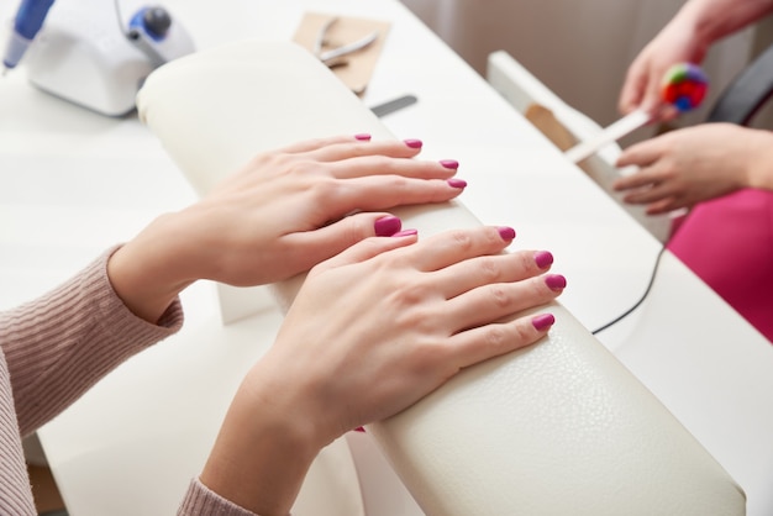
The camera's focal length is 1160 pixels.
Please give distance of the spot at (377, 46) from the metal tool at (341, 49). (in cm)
The distance is about 6.4 cm.
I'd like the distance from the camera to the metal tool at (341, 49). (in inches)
Looks like 63.1 in.
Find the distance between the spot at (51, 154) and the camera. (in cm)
Roughly 148.4 cm.
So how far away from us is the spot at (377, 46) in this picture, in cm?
The spot at (377, 46) sits about 164.2 cm away.
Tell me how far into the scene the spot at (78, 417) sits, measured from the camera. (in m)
1.235 m.
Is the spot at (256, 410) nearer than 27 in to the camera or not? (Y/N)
N
